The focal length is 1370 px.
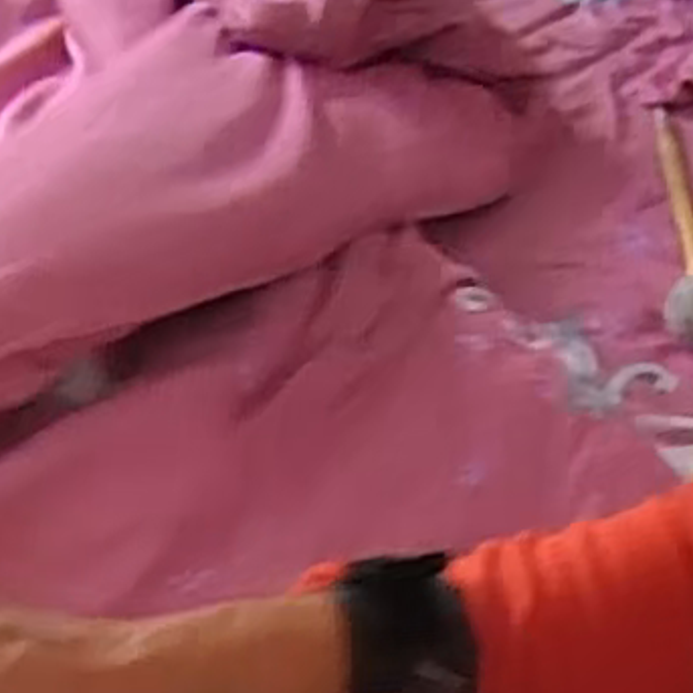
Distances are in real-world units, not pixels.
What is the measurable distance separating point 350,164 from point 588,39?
565 millimetres

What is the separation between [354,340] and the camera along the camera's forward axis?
1122mm

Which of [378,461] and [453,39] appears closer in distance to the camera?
[378,461]

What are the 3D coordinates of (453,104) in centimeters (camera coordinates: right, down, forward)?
(11.7, -26.5, 149.9)

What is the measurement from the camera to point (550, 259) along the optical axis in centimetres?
137.4

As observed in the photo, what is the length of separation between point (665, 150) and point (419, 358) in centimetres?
57.8

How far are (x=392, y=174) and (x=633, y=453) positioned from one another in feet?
1.400

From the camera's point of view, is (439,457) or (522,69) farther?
(522,69)

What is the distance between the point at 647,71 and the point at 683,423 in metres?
0.636

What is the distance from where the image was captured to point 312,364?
41.56 inches

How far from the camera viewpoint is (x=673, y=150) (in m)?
1.540

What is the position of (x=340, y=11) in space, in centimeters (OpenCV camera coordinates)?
(-0.7, -36.9, 150.5)

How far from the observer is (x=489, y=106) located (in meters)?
1.528

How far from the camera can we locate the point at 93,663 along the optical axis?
352mm

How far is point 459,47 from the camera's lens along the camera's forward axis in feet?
5.164

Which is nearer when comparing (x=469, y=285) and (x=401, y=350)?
(x=401, y=350)

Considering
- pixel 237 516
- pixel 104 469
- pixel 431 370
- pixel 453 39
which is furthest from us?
pixel 453 39

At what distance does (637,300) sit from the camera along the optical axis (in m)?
1.355

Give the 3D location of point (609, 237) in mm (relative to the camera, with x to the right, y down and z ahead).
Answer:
(270, -112, 1421)

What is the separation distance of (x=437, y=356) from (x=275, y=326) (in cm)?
14.4

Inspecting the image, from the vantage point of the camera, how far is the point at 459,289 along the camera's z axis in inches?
48.61

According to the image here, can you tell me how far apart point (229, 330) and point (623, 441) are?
0.333 meters

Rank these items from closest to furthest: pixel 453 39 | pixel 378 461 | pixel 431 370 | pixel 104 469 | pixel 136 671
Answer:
1. pixel 136 671
2. pixel 104 469
3. pixel 378 461
4. pixel 431 370
5. pixel 453 39
